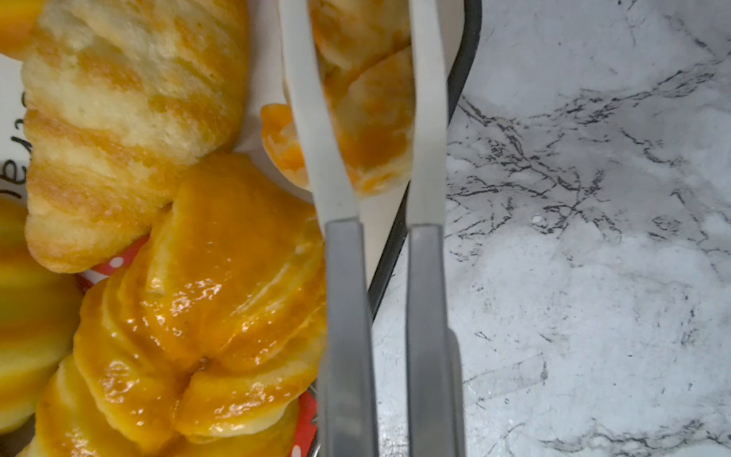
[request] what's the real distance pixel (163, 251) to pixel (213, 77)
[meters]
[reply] I'd say 0.061 m.
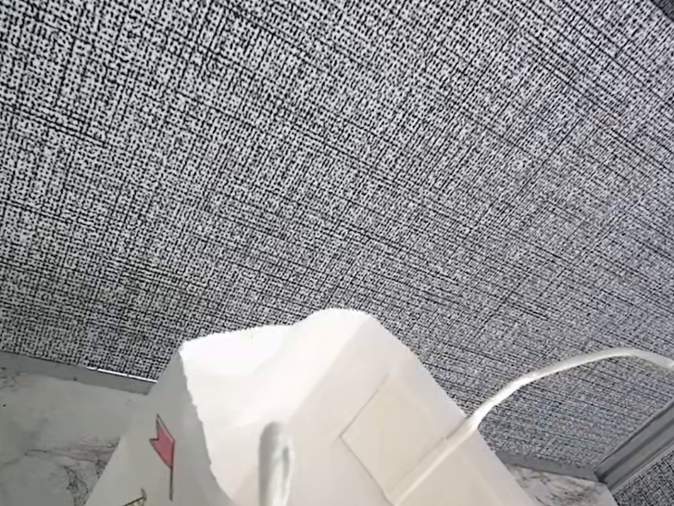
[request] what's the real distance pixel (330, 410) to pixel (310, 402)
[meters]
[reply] I'd say 0.009 m.
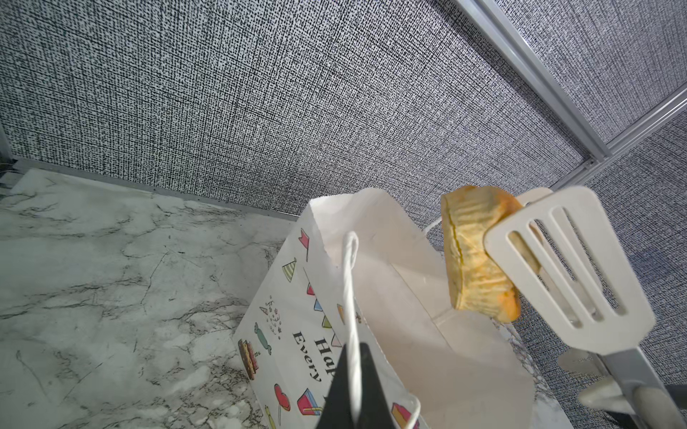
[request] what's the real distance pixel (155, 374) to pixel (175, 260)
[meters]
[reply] I'd say 0.142 m.
